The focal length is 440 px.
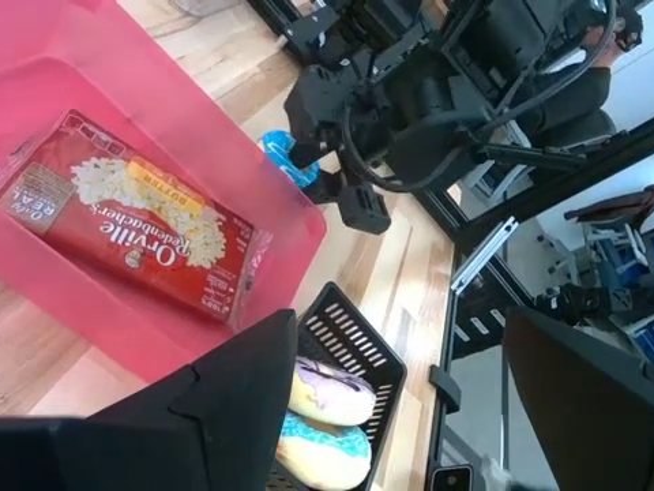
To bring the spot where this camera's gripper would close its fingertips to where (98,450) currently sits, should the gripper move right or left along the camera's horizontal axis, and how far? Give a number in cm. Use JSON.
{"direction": "left", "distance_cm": 4.0}

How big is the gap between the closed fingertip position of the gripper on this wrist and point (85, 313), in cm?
21.7

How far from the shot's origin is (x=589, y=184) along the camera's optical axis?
0.594 m

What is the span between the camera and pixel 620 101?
356.6cm

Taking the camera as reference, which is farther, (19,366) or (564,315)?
(564,315)

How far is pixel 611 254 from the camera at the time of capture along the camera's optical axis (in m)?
3.673

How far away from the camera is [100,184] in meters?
0.316

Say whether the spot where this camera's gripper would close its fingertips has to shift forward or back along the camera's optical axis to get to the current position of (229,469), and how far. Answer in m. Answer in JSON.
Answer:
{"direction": "back", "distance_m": 0.041}

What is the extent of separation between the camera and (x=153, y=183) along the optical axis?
1.144ft

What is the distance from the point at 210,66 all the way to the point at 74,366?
0.347 meters

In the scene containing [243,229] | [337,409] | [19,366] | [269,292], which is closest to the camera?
[19,366]

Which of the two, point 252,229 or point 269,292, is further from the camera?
point 252,229

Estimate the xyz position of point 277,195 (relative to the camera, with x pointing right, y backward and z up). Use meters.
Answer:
(-0.043, -0.395, 0.044)

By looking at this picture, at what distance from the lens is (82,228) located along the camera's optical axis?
292 mm

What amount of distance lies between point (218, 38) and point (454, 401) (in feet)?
1.676

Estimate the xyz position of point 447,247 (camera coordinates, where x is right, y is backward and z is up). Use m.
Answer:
(0.201, -0.717, -0.003)

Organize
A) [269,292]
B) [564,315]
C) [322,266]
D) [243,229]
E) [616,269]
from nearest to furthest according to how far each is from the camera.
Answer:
[269,292] < [243,229] < [322,266] < [564,315] < [616,269]

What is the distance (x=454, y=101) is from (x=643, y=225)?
14.286 feet

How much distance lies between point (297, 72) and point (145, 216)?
1.250 ft

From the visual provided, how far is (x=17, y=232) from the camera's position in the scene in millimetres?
223

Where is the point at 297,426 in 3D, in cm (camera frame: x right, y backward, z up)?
(-1.9, -29.0, -11.8)

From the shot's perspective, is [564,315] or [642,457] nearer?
[642,457]

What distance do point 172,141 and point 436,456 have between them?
1.324 ft

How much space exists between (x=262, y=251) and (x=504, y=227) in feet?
1.419

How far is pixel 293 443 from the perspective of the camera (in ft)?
0.928

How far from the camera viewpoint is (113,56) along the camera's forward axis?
0.355 m

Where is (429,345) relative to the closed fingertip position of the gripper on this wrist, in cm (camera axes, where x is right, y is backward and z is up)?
(11.0, -43.9, -10.6)
